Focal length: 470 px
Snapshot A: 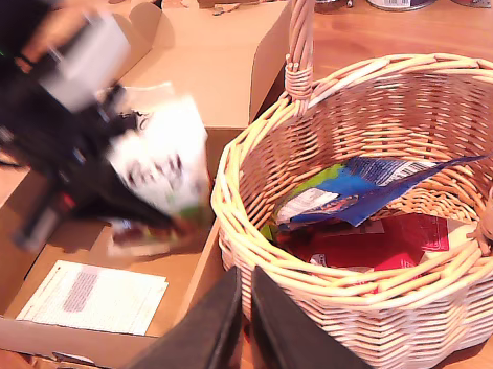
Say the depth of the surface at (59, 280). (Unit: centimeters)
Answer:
40.7 cm
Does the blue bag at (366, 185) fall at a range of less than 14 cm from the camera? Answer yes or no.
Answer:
no
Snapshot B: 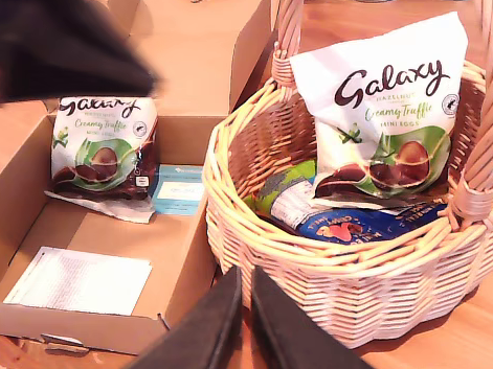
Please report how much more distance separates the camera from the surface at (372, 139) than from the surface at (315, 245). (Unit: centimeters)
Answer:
8.0 cm
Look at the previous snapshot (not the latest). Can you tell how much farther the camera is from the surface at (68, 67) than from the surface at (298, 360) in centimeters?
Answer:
19.4 cm
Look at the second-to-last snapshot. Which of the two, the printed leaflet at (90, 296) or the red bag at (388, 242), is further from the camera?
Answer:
the printed leaflet
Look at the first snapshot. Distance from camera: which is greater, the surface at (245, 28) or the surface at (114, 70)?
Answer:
the surface at (245, 28)
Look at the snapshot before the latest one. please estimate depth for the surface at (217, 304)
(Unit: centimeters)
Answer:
10.5 cm
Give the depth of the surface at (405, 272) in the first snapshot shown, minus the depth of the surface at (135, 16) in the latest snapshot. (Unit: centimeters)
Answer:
-38.5 cm
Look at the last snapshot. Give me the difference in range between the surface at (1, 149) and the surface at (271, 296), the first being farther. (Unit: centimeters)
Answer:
43.9 cm
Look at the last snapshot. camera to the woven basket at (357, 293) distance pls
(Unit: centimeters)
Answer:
26.2 cm
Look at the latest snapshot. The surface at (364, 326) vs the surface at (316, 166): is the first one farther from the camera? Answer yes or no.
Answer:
no
